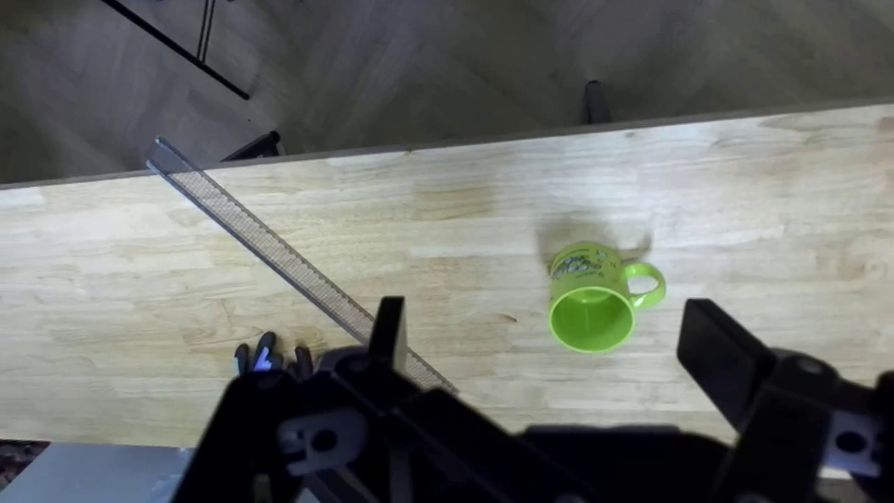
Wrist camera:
Is the mug's width under 80 millimeters?
[A] Yes
[B] No
B
If I'm looking through this camera, how far away is the mug?
[A] 1819 millimeters
[B] 607 millimeters
[C] 1051 millimeters
B
